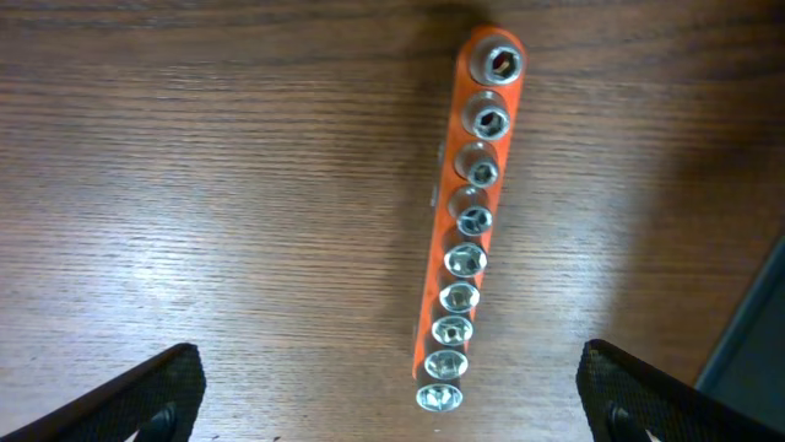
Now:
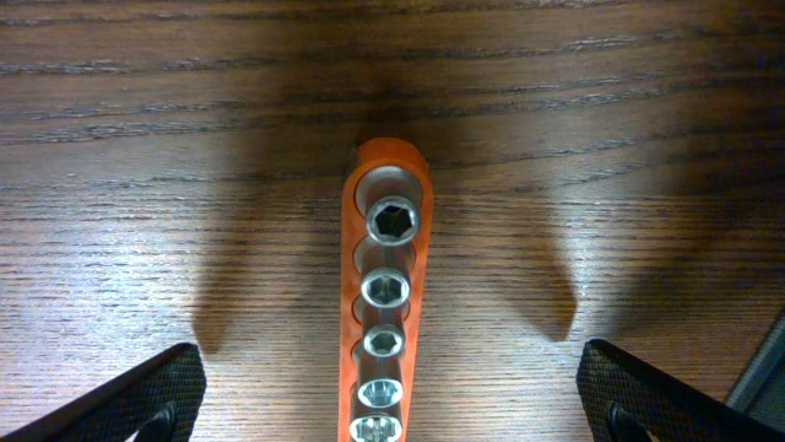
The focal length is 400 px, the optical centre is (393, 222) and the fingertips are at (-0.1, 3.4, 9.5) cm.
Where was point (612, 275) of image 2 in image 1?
[655, 154]
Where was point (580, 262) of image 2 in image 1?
[630, 140]
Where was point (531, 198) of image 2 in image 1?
[594, 80]
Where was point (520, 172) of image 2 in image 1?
[587, 57]
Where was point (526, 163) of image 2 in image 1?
[592, 49]
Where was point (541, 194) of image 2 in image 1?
[602, 77]
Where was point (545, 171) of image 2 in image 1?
[606, 56]
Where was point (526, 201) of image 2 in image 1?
[590, 83]
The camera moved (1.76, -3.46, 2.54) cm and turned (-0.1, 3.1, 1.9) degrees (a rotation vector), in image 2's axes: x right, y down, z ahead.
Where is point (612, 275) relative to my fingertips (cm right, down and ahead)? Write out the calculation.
In image 1: (655, 154)
Lens distortion: small
Without the rotation = (655, 154) rotated by (0.1, -3.1, -1.9) degrees = (623, 147)
Parallax in y = 147 − 275 = -128 px
Pixels from centre = 147 − 222 = -75 px
Depth = (focal length × move down − pixels from centre × move ahead) / parallax = (400 × (-3.46) − (-75) × 2.54) / (-128) = (-1384 − (-190.5)) / (-128) = -1193.5 / (-128) = 9.3 cm
Right of the camera = (x − centre x) × depth / focal length = (612 − 393) × 9.3 / 400 = 5.1 cm
Down from the camera = (y − centre y) × depth / focal length = (275 − 222) × 9.3 / 400 = 1.2 cm
Offset = (right, down, depth) − fingertips = (5.1, 1.2, 9.3) − (-0.1, 3.4, 9.5) = (5.2, -2.2, -0.2) cm
Would the fingertips close on that exact spot? no
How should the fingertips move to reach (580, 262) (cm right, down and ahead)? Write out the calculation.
In image 1: (630, 140)
Lens distortion: small
Without the rotation = (630, 140) rotated by (0.1, -3.1, -1.9) degrees = (599, 134)
Parallax in y = 134 − 262 = -128 px
Pixels from centre = 134 − 222 = -88 px
Depth = (focal length × move down − pixels from centre × move ahead) / parallax = (400 × (-3.46) − (-88) × 2.54) / (-128) = (-1384 − (-223.52)) / (-128) = -1160.48 / (-128) = 9.1 cm
Right of the camera = (x − centre x) × depth / focal length = (580 − 393) × 9.1 / 400 = 4.3 cm
Down from the camera = (y − centre y) × depth / focal length = (262 − 222) × 9.1 / 400 = 0.9 cm
Offset = (right, down, depth) − fingertips = (4.3, 0.9, 9.1) − (-0.1, 3.4, 9.5) = (4.4, -2.5, -0.4) cm
Would the fingertips close on that exact spot? no
